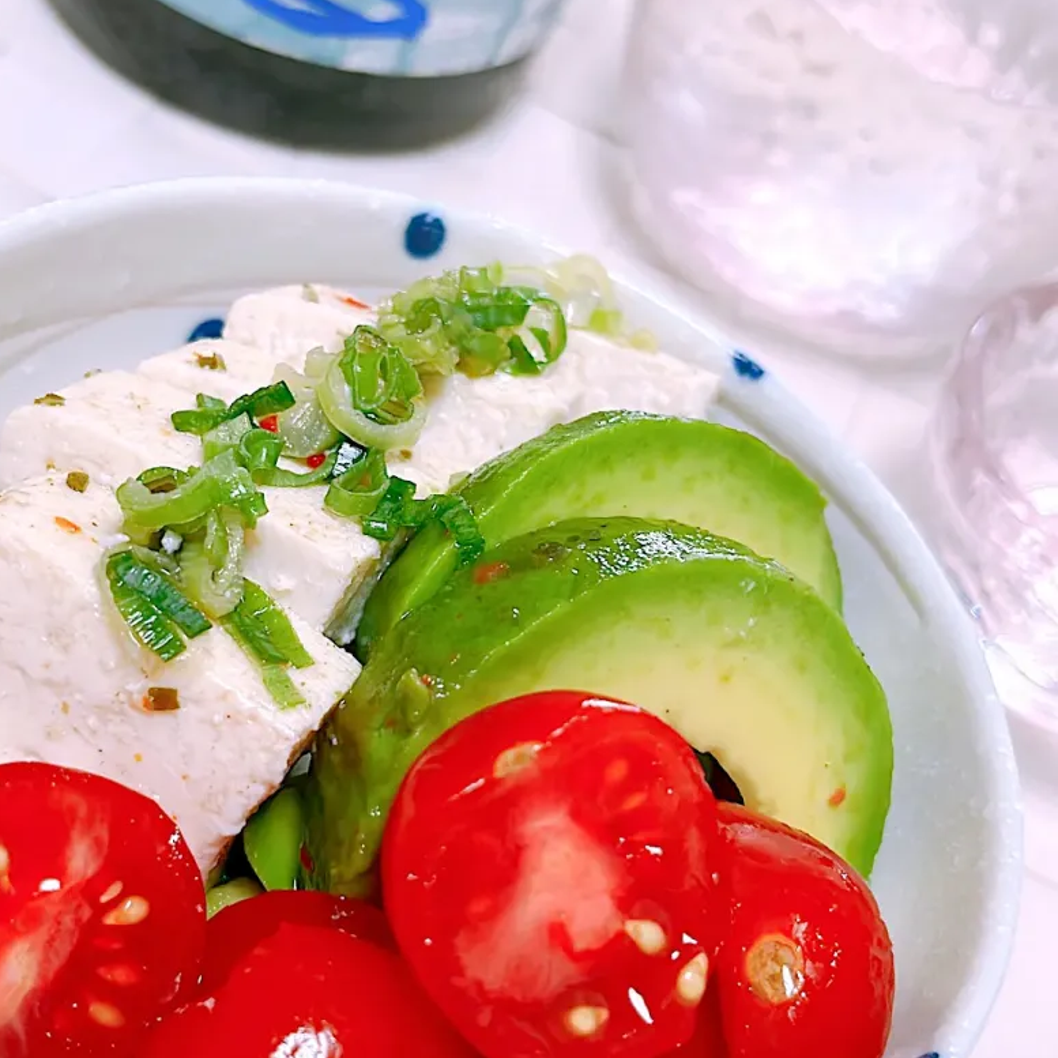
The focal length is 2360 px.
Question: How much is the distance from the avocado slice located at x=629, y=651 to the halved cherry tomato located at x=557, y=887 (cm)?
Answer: 3.0

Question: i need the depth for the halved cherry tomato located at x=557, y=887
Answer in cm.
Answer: 20.9

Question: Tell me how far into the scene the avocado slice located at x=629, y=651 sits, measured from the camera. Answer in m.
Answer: 0.230

